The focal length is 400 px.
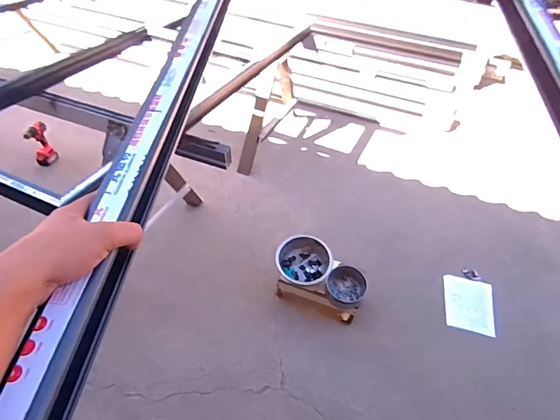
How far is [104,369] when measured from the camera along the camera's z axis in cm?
165.0

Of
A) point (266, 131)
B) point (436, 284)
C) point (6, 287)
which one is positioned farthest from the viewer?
point (266, 131)

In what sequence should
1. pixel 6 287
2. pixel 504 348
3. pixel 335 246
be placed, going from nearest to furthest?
pixel 6 287, pixel 504 348, pixel 335 246

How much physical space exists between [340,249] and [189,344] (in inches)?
38.89

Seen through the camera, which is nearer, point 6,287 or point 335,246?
point 6,287

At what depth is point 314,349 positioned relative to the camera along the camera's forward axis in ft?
5.867

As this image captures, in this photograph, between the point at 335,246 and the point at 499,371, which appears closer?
the point at 499,371

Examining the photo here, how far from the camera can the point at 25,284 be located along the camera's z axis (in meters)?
0.316

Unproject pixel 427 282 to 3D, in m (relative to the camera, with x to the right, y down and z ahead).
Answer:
(0.768, 0.380, 2.086)

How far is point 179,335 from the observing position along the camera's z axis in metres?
1.822

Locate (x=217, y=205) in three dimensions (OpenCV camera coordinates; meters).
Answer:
(-0.398, -0.030, 2.535)

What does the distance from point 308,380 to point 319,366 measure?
8.0cm

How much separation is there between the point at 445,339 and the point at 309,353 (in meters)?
0.626

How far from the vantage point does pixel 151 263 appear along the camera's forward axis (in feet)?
7.104

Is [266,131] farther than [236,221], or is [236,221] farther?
[266,131]

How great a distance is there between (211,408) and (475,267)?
157.8 cm

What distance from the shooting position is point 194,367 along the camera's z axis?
168.5 cm

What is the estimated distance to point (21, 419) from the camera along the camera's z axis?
291 millimetres

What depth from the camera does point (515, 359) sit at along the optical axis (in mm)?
1756

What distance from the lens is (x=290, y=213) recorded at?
8.454ft

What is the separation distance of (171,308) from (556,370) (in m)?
1.750

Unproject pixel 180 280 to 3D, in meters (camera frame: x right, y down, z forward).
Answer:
(-0.536, 0.377, 2.157)

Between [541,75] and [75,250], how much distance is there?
0.703m
